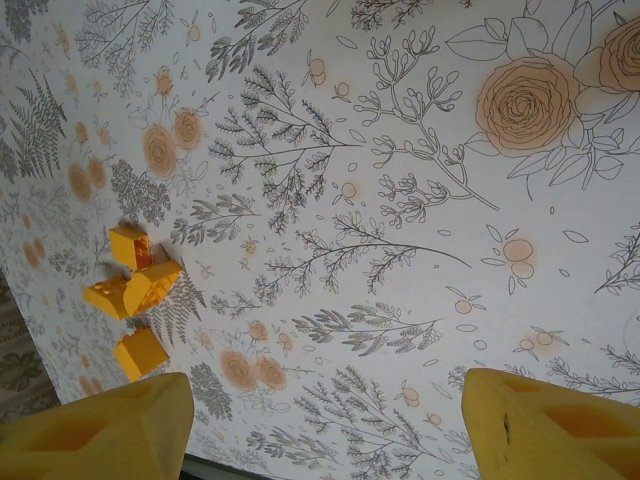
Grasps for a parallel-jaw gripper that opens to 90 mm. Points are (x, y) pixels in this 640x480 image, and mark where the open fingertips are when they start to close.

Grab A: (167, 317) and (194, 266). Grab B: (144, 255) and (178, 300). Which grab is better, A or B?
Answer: B

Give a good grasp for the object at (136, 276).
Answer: [[146, 265], [172, 300]]

